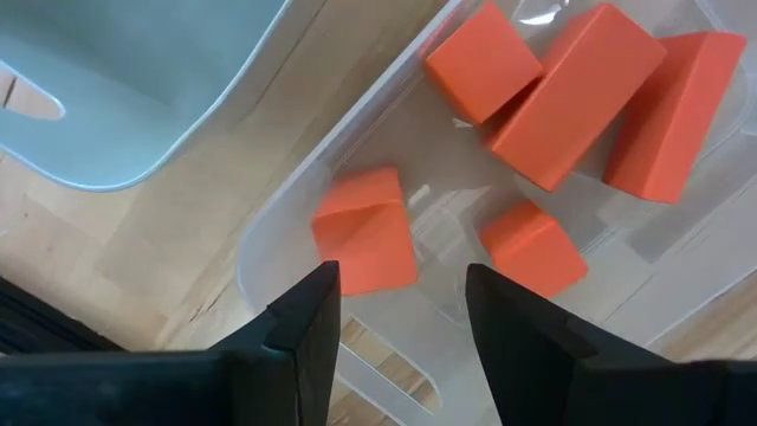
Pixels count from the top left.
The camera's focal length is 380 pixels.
Query: Splitting the image with a vertical line between the red-orange cube @ (526,243) and the red-orange block @ (671,110), is the red-orange cube @ (526,243) in the left or right part?
Result: left
Query: Viewed upside down, would the long red block @ (603,57) look higher in the photo than the red-orange cube @ (526,243)?
Result: no
Query: Suppose the picture is shown in a mirror. Does the red-orange block @ (671,110) then appear on the left?
Result: yes
Query: Measured horizontally, which side edge of the photo is a shorter distance from the long red block @ (603,57): left or right?
Result: right
